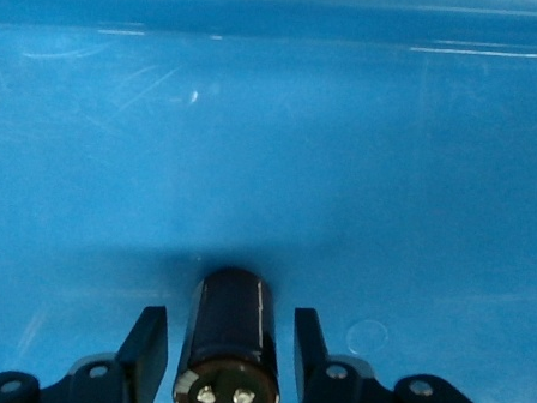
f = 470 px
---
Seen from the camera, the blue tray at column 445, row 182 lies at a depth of 16.0 centimetres.
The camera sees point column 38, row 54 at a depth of 13.9 centimetres.
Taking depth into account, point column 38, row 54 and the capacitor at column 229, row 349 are 10.5 centimetres apart.
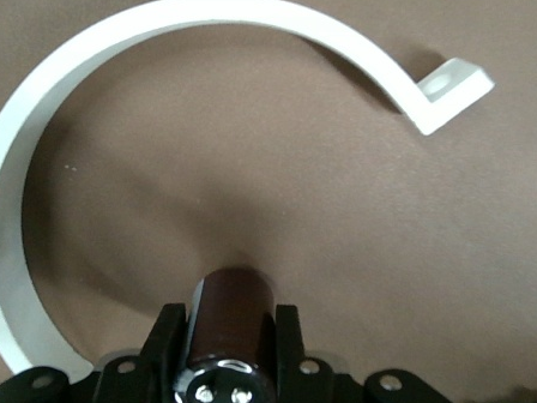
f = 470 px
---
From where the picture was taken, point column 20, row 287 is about 15.8 centimetres away.
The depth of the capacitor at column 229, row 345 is 13.1 centimetres.
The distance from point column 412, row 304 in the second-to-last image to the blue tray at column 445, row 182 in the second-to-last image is 4.9 centimetres.
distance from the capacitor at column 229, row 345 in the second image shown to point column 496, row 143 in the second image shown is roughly 11.6 centimetres
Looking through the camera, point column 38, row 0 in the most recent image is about 14.0 centimetres away.
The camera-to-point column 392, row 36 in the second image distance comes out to 15.2 centimetres.
